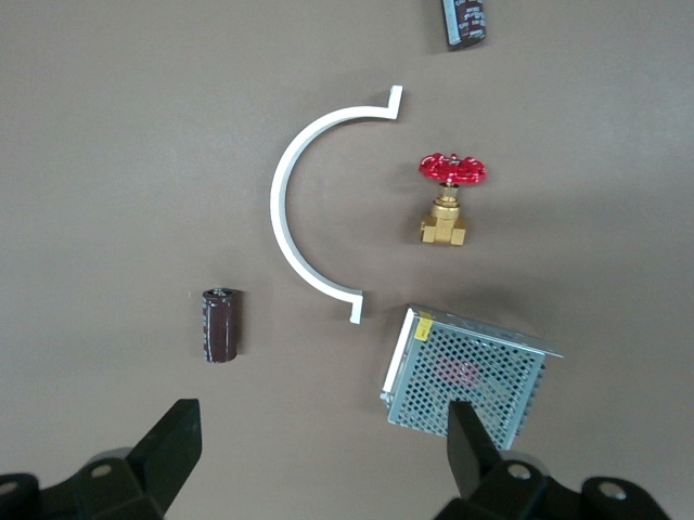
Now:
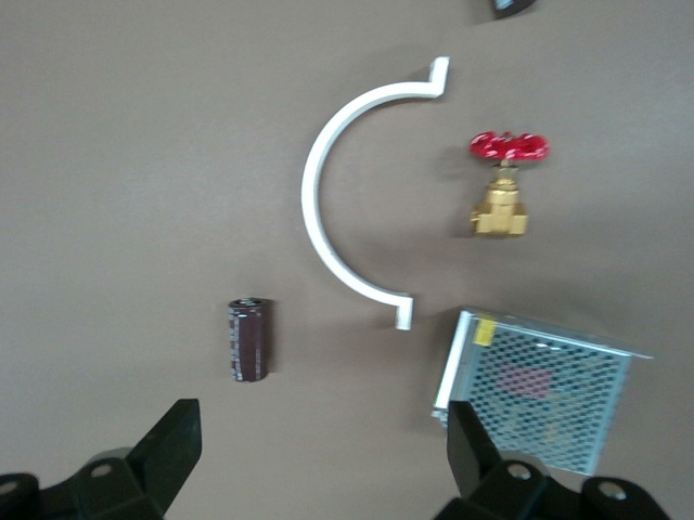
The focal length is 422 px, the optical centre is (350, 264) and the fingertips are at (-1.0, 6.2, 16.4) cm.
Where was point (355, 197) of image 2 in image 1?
[318, 203]
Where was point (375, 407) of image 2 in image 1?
[330, 389]
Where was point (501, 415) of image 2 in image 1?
[434, 399]
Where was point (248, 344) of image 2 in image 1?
[219, 329]
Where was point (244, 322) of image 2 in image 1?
[215, 310]
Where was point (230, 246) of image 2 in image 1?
[205, 241]
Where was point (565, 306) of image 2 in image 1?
[497, 307]
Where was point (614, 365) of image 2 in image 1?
[531, 361]
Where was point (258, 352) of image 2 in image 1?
[228, 337]
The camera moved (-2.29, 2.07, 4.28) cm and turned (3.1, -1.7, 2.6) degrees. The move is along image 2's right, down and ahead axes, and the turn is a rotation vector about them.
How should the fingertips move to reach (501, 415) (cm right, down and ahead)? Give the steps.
Match in image 1: (434, 399)
Lens distortion: small
Without the rotation = (434, 399) rotated by (-3.1, 1.7, -2.6) degrees = (456, 421)
Disparity in x = 456 - 501 = -45 px
Pixels from centre = 456 - 350 = 106 px
Depth = (focal length × move right - pixels from centre × move ahead) / disparity = (422 × (-2.29) - 106 × 4.28) / (-45) = (-966.38 - 453.68) / (-45) = -1420.06 / (-45) = 31.6 cm
Right of the camera = (x - centre x) × depth / focal length = (501 - 350) × 31.6 / 422 = 11.3 cm
Down from the camera = (y - centre y) × depth / focal length = (415 - 264) × 31.6 / 422 = 11.3 cm
From the fingertips = (right, down, depth) - fingertips = (11.3, 11.3, 31.6) - (-1.0, 6.2, 16.4) = (12.3, 5.1, 15.2) cm
Would the fingertips close on that exact spot? no
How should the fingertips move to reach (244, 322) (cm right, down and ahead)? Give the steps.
Match in image 1: (215, 310)
Lens distortion: small
Without the rotation = (215, 310) rotated by (-3.1, 1.7, -2.6) degrees = (230, 339)
Disparity in y = 339 - 322 = 17 px
Pixels from centre = 339 - 264 = 75 px
Depth = (focal length × move down - pixels from centre × move ahead) / disparity = (422 × 2.07 - 75 × 4.28) / 17 = (873.54 - 321) / 17 = 552.54 / 17 = 32.5 cm
Right of the camera = (x - centre x) × depth / focal length = (244 - 350) × 32.5 / 422 = -8.2 cm
Down from the camera = (y - centre y) × depth / focal length = (322 - 264) × 32.5 / 422 = 4.5 cm
From the fingertips = (right, down, depth) - fingertips = (-8.2, 4.5, 32.5) - (-1.0, 6.2, 16.4) = (-7.2, -1.7, 16.1) cm
Would the fingertips close on that exact spot? no
